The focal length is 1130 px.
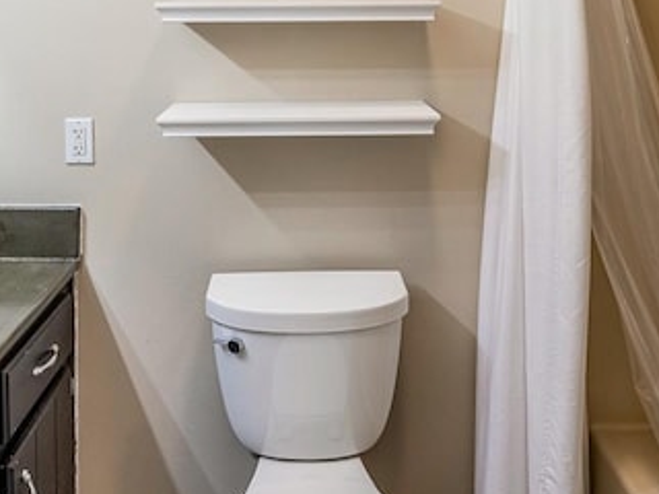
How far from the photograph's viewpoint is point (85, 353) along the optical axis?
9.15 feet

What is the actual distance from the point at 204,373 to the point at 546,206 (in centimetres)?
94

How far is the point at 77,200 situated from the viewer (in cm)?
273

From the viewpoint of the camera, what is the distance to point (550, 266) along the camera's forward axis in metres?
2.40

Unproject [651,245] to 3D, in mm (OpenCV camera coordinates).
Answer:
(695, -1, 2512)

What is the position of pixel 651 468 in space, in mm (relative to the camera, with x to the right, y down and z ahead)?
(701, 484, 2515)

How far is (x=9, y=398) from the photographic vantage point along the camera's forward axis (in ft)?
6.83

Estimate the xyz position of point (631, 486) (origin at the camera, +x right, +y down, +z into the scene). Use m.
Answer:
(0.63, 0.51, 2.43)

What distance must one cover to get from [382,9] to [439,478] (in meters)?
1.17

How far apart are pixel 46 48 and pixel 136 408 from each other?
91cm

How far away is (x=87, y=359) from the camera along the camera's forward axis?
2790mm

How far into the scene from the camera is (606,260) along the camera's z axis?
2.52 metres

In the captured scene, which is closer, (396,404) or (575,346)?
(575,346)

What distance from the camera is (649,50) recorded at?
2697 mm

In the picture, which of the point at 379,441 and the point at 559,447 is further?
the point at 379,441

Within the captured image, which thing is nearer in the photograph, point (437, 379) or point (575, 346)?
point (575, 346)

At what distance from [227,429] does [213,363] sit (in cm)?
18

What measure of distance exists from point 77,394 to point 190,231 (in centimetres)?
50

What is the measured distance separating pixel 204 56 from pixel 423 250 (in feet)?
2.29

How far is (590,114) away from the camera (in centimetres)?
237

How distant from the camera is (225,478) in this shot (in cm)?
284
